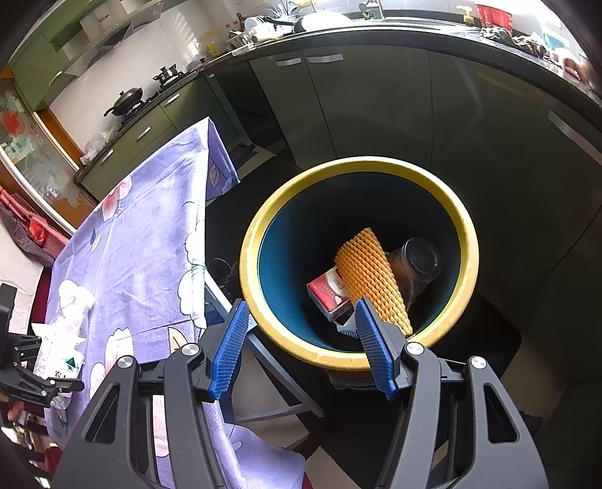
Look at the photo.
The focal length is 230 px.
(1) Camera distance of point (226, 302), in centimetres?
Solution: 42.6
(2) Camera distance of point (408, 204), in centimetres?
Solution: 25.0
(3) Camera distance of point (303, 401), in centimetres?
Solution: 59.3
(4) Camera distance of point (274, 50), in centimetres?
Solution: 56.9
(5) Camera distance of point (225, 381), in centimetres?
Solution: 7.5
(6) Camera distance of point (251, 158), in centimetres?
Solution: 161.0
